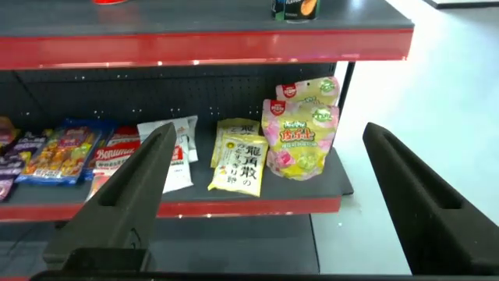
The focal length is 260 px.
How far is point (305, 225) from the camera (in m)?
1.014
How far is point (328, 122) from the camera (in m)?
0.566
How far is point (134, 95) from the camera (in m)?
0.758
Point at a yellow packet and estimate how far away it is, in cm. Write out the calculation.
Position in the image: (238, 175)
Edges: (219, 160), (263, 167)
Span in pixels = √((263 - 219)² + (167 - 160)²) = 45 px
Physical span ≈ 11.7 cm
Depth = focal length · physical span / span in pixels = 260 · 11.7 / 45 = 67.6 cm
